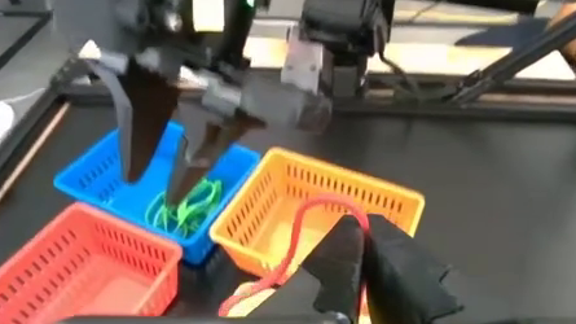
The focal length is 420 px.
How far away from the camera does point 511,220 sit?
0.403 m

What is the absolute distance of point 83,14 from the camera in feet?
0.689

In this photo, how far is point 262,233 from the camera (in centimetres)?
40.6

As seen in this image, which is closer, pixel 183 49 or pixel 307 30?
pixel 183 49

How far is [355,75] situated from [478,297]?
46.7cm

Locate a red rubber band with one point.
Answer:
[295, 233]

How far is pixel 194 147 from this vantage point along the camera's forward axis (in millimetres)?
258

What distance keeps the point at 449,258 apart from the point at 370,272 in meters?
0.326

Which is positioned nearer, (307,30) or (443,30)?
(307,30)

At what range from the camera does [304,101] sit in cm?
21.6

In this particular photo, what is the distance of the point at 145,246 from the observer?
0.353m

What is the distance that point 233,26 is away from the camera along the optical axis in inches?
9.80

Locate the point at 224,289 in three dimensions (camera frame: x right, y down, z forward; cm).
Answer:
(-5.4, 11.1, 37.0)

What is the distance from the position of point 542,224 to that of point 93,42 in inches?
16.32

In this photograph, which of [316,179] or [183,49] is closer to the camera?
[183,49]

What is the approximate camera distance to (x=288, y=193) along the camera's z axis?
0.431m

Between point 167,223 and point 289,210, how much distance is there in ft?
0.386

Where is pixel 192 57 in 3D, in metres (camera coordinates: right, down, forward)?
(-0.053, -0.058, 0.239)
